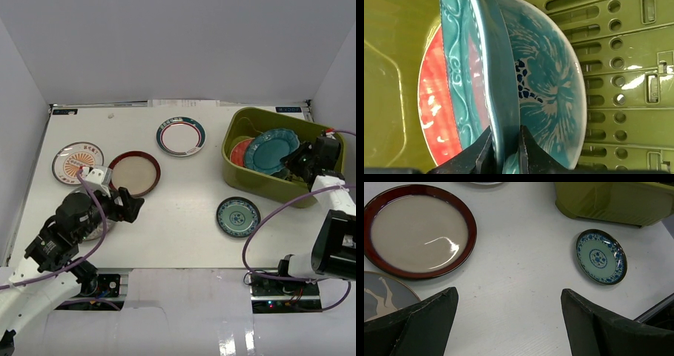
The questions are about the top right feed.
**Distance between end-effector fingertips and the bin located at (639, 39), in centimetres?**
Something like 13.1 cm.

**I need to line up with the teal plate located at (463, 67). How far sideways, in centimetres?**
Maybe 3.5 cm left.

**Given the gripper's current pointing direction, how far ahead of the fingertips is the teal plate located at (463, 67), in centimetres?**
That'd be 4.8 cm.

